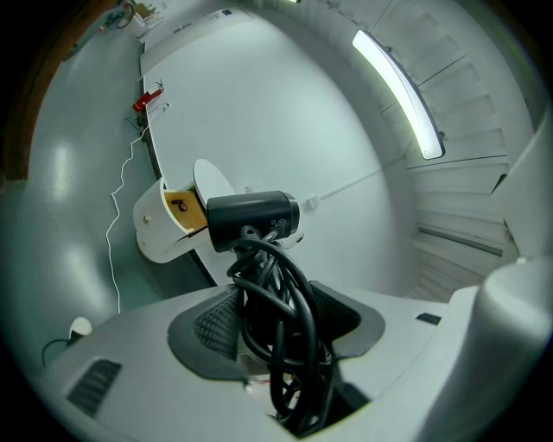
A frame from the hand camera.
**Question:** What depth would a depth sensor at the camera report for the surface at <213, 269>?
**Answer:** 1.215 m

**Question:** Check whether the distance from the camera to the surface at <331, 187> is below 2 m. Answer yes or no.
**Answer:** yes

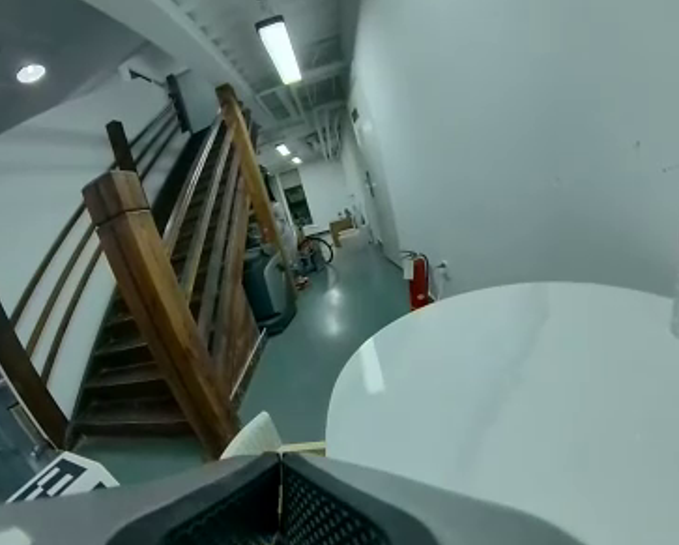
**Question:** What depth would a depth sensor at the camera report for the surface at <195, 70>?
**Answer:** 1.957 m

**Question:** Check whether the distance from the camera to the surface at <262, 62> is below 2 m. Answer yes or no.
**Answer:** no

